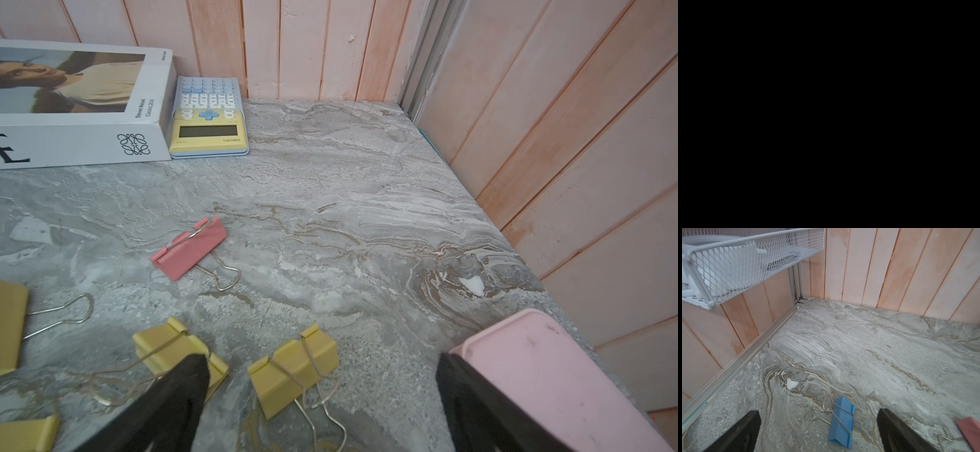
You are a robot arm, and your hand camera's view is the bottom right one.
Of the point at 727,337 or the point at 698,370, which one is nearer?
the point at 698,370

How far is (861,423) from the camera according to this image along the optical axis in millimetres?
173

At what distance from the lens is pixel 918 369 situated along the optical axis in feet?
0.80

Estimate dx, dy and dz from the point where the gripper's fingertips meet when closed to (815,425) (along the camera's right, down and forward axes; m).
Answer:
(-0.012, 0.055, 0.072)

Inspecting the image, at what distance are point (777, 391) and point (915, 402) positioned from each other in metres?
0.21

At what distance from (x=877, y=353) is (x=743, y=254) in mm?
260

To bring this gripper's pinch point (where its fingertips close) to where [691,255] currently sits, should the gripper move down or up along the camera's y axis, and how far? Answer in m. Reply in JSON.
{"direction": "up", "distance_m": 0.115}

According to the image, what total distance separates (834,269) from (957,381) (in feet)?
1.25

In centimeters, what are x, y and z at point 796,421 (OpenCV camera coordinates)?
(-4.8, 10.5, 16.7)

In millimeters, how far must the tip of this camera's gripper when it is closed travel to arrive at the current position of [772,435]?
108

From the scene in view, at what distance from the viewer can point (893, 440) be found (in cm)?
8.0

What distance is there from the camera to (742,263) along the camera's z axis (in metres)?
0.14

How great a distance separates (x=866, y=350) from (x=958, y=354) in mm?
180

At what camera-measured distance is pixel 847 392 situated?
0.662 ft

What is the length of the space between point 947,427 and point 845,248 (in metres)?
0.41

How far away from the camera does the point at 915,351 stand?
275 millimetres

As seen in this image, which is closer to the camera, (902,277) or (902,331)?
(902,331)

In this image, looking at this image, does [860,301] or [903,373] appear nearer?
[903,373]

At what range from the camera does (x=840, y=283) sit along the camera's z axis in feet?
1.38

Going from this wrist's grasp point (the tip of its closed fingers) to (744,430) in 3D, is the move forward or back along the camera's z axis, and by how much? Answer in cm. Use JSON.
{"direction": "back", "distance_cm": 2.5}

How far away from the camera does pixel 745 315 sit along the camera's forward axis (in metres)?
0.30

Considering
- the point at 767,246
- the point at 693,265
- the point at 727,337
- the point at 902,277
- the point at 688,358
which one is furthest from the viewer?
the point at 902,277

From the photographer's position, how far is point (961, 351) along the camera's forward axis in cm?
28.2

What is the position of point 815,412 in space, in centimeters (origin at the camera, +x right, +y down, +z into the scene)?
(-2.2, 9.7, 17.7)

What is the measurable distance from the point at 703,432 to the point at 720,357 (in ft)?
0.51

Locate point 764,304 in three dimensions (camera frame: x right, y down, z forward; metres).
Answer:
(-0.194, -0.095, 0.347)

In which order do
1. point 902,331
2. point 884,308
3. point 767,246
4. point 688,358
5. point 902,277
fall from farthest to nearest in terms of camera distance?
point 884,308
point 902,277
point 902,331
point 688,358
point 767,246
